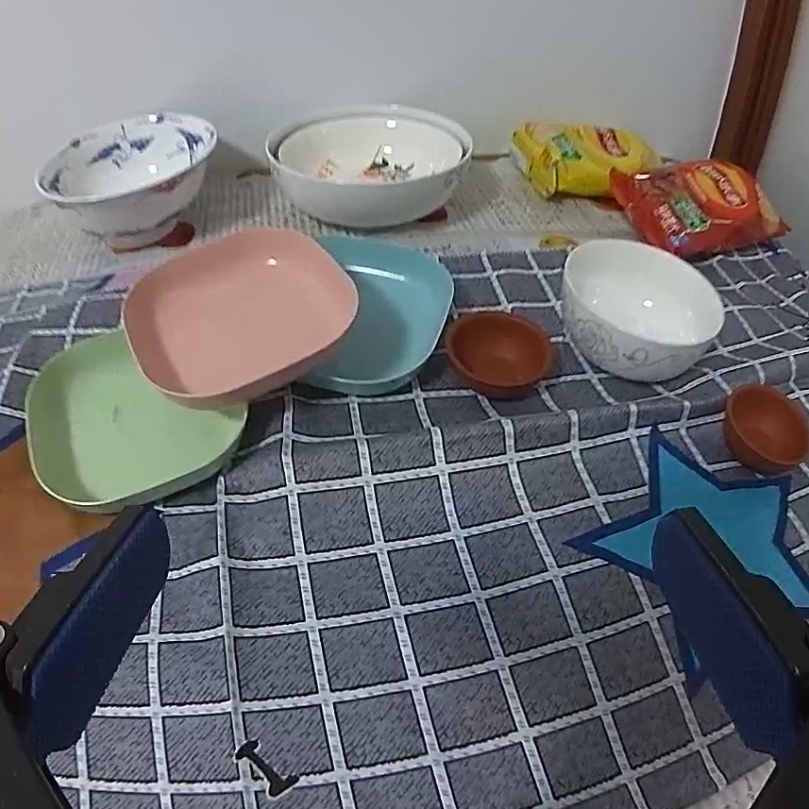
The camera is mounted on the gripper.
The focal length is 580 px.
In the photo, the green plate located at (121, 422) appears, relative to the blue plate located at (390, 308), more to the left.
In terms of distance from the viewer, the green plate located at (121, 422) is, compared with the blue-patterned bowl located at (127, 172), closer.
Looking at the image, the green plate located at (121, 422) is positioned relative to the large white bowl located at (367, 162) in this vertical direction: down.
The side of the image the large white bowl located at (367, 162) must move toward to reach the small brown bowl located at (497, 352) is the right.
